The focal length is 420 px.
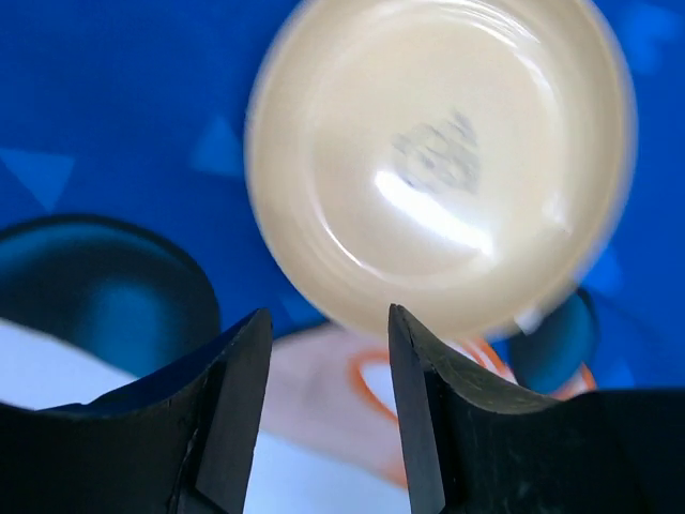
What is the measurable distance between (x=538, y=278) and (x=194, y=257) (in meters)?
0.20

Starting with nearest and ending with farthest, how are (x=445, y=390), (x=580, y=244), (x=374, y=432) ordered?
(x=445, y=390), (x=580, y=244), (x=374, y=432)

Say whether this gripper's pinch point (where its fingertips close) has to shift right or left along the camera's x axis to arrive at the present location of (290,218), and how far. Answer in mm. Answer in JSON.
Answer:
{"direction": "left", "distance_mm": 22}

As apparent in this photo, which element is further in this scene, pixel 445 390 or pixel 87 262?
pixel 87 262

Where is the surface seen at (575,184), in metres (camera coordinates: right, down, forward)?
(0.132, -0.043, 0.241)

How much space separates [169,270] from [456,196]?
0.533 ft

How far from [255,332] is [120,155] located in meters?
0.14

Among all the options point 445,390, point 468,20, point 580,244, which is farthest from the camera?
point 580,244

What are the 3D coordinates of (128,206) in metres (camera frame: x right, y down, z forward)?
(-0.110, -0.027, 0.214)

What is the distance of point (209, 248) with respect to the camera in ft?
0.74

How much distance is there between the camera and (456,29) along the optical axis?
0.21 metres

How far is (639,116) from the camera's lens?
24.6 centimetres

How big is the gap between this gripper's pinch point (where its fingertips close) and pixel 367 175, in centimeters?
10.2

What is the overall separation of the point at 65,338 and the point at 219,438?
0.19m

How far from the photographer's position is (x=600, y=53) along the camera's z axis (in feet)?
0.69

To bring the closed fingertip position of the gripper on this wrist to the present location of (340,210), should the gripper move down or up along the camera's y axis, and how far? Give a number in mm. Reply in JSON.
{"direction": "up", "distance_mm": 46}

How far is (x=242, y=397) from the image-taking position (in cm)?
9.6

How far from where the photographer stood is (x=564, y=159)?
0.782 ft

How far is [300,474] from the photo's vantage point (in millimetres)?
282

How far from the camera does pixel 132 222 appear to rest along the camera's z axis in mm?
216

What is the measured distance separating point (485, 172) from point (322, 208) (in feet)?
0.31

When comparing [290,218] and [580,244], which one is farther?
[580,244]

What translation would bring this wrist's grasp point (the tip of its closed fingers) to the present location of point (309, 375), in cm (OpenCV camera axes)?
(-1.6, 5.0, 10.6)

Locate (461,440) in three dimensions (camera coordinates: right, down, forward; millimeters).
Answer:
(14, 21, 48)

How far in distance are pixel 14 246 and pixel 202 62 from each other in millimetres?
131

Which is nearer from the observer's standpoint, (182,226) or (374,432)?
(182,226)

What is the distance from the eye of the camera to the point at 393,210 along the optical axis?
0.769ft
